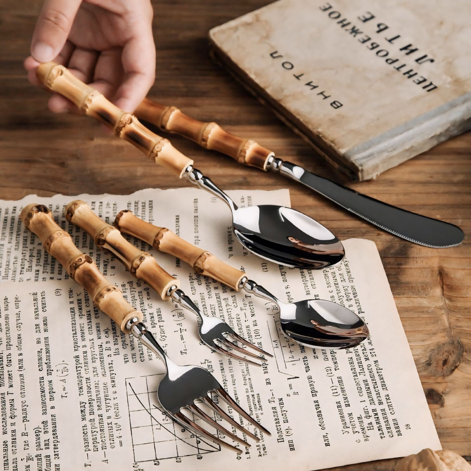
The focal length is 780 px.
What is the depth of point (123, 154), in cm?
47.7
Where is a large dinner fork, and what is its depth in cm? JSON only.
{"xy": [131, 322], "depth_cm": 38.5}
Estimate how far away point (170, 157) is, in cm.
43.6
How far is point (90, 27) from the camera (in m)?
0.500
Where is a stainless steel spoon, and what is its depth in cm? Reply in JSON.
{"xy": [248, 222], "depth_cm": 43.0}
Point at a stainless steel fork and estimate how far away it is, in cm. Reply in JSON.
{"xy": [160, 282], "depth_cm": 39.8}
